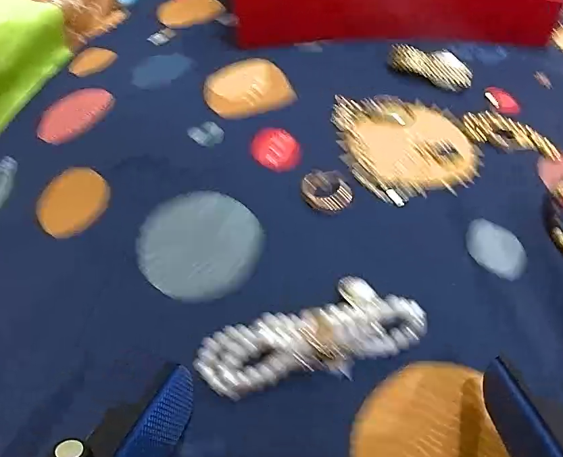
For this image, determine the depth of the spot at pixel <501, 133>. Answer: ~192 mm
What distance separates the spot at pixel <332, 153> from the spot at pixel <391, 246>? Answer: ~56 mm
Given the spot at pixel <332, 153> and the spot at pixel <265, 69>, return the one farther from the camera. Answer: the spot at pixel <265, 69>
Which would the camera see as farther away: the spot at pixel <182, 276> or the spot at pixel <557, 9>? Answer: the spot at pixel <557, 9>
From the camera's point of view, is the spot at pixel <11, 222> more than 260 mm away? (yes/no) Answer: no
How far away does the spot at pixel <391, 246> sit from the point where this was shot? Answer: ~151 mm
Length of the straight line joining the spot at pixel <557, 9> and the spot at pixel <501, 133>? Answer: ~134 mm
